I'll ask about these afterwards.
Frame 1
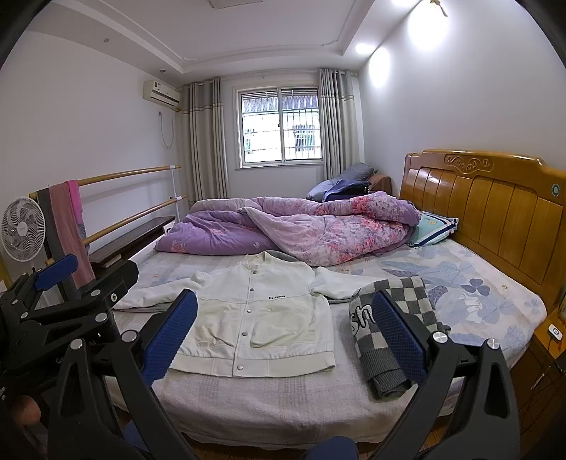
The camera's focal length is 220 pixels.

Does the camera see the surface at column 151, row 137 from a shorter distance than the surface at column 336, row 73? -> Yes.
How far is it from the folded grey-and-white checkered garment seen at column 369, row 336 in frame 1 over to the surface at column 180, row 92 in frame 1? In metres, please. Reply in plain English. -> About 4.31 m, straight-line.
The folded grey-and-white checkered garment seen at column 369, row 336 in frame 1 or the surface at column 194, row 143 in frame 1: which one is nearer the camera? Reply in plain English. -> The folded grey-and-white checkered garment seen at column 369, row 336 in frame 1 is nearer the lens.
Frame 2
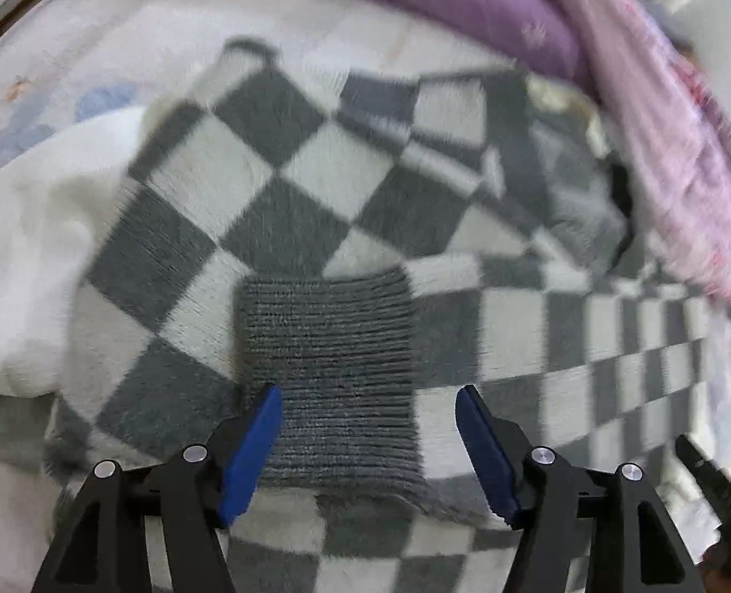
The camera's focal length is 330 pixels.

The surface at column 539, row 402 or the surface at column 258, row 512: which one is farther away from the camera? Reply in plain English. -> The surface at column 539, row 402, it's more distant.
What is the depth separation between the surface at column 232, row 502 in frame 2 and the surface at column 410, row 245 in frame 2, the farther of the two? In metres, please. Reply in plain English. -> Just about 0.12 m.
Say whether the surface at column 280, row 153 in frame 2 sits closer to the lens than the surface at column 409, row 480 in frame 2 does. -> No.
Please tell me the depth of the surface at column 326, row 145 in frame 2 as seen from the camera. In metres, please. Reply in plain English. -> It's roughly 0.18 m from the lens.
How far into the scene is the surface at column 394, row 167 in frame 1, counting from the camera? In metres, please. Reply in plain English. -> The depth is 2.37 m.
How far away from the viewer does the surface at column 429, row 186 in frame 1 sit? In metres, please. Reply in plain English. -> Around 1.46 m.
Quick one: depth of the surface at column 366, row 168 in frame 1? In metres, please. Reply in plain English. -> 2.84 m, roughly.
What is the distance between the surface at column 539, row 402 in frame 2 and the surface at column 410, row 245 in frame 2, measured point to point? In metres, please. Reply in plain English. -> I'd say 0.12 m.
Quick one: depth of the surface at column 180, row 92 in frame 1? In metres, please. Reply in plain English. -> Estimated at 3.03 m.
